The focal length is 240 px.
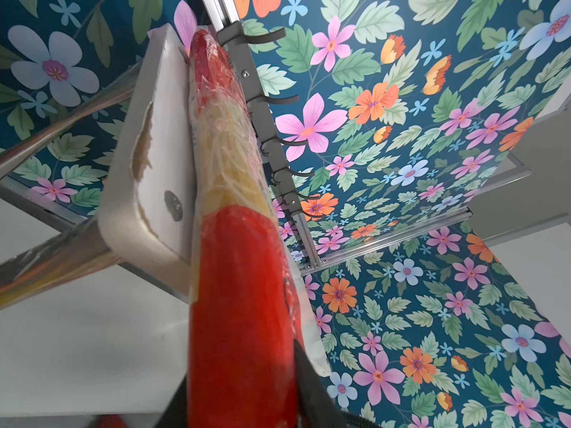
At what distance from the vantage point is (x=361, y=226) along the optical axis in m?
0.828

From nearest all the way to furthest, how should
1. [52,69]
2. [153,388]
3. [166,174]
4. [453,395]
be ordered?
1. [166,174]
2. [52,69]
3. [153,388]
4. [453,395]

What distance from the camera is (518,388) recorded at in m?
0.704

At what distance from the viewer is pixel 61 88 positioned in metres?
0.274

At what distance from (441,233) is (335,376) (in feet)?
1.921

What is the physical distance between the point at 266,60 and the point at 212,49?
6.84 inches

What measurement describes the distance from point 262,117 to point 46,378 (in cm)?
40.9

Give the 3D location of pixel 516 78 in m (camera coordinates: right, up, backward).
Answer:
(0.402, 0.224, -0.489)

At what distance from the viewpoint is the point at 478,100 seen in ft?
1.666

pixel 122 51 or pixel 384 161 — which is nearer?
pixel 122 51

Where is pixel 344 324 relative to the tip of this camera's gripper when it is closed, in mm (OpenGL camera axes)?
(211, -305, -763)

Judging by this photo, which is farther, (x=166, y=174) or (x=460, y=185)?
(x=460, y=185)

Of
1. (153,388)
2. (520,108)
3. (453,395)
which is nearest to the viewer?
(153,388)

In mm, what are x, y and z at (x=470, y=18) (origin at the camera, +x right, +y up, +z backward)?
(250, 252, -373)

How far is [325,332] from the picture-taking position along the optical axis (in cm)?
85.7

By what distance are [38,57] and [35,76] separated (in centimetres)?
2.4

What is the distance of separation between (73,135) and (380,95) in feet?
1.629

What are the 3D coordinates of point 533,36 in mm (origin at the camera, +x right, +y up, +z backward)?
(373, 253, -429)

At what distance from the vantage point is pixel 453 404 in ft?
2.329

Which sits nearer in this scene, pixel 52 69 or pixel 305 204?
pixel 52 69

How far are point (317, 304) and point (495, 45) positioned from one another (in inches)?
30.14

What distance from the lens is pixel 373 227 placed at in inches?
33.87

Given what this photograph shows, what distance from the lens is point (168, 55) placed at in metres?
0.147

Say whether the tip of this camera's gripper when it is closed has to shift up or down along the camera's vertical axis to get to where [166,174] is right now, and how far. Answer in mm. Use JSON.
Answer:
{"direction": "up", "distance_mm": 67}

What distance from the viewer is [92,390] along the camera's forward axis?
281 millimetres

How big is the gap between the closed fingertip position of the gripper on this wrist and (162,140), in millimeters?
91

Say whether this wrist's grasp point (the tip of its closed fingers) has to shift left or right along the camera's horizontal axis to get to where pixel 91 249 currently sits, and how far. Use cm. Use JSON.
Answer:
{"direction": "left", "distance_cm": 6.0}
